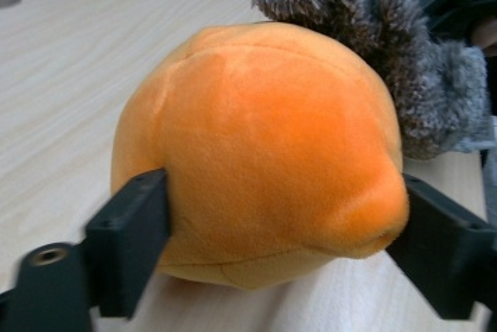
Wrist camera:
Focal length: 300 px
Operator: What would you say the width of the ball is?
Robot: 4 in.
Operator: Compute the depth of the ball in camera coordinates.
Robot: 3 in.
